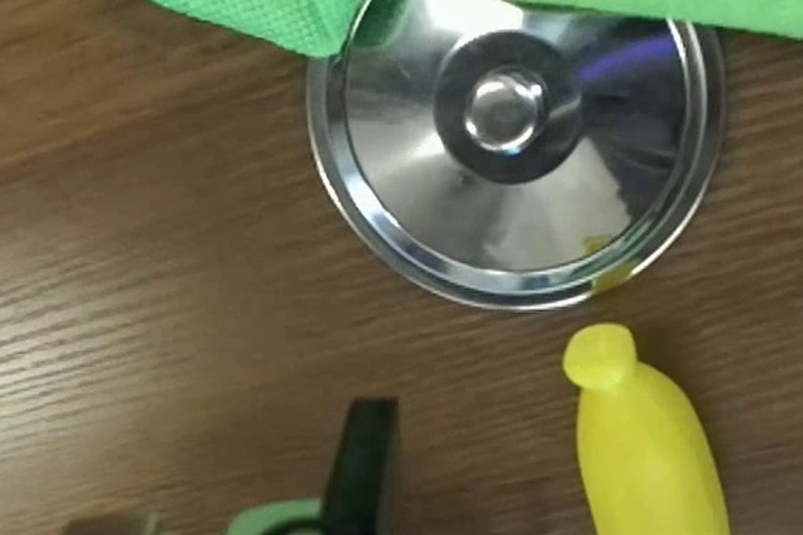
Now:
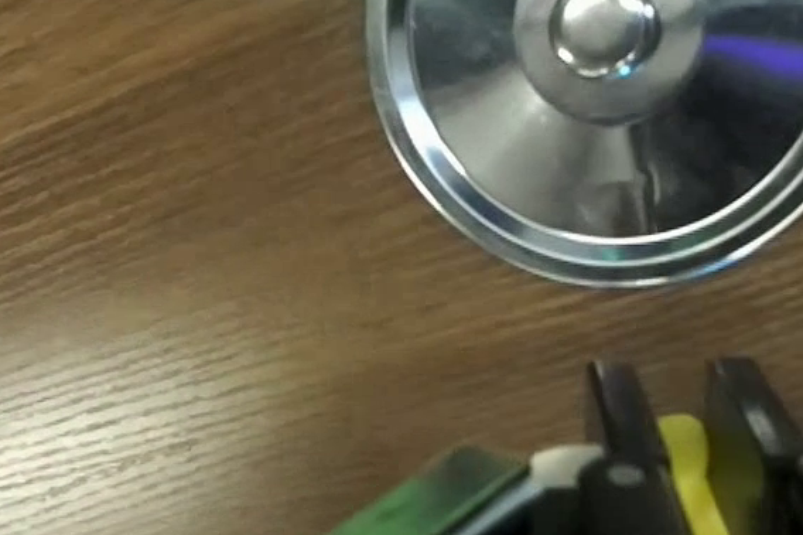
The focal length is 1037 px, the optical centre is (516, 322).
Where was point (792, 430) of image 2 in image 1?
on the gripper
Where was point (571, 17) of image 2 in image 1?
[479, 101]
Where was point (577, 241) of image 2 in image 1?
[482, 273]
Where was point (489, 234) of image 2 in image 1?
[410, 265]
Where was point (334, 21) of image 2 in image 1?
[279, 86]
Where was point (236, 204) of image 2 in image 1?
[193, 232]
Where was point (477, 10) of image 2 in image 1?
[401, 88]
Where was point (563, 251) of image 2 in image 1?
[470, 281]
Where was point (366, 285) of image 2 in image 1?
[306, 302]
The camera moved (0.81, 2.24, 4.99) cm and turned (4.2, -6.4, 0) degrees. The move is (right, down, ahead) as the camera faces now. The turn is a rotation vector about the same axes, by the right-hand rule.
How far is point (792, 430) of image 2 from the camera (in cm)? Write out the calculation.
Match in image 1: it moves with the camera, so can't triangulate
Estimated depth ≈ 14.3 cm
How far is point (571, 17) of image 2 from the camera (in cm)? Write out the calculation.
Match in image 1: (479, 101)
Lens distortion: small
Without the rotation = (479, 101) rotated by (-4.2, 6.4, 0) degrees = (595, 179)
Parallax in y = 179 - 17 = 162 px
Pixels from centre = 179 - 322 = -143 px
Depth = (focal length × move down - pixels from centre × move ahead) / parallax = (1037 × 2.24 - (-143) × 4.99) / 162 = (2322.88 - (-713.57)) / 162 = 3036.45 / 162 = 18.7 cm
